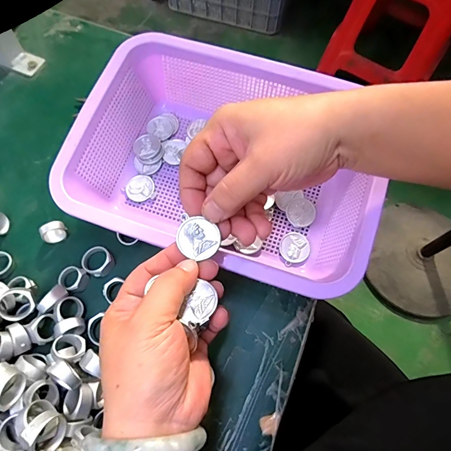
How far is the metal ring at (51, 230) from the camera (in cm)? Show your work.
Edge pixels: (38, 232), (67, 232)
Physical size ≈ 2.8 cm
Size in the image = 67 − 38 = 29 px
Focal length ≈ 340 px
Distance = focal length × physical size / size in the image = 340 × 2.8 / 29 = 32.8 cm
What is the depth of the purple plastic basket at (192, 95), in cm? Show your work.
Edge pixels: (77, 114), (381, 215)
Physical size ≈ 30.1 cm
Size in the image = √((381 − 77)² + (215 − 114)²) = 320 px
Distance = focal length × physical size / size in the image = 340 × 30.1 / 320 = 32.0 cm
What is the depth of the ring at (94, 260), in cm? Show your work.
Edge pixels: (80, 261), (114, 261)
Physical size ≈ 3.2 cm
Size in the image = 114 − 80 = 34 px
Distance = focal length × physical size / size in the image = 340 × 3.2 / 34 = 32.0 cm
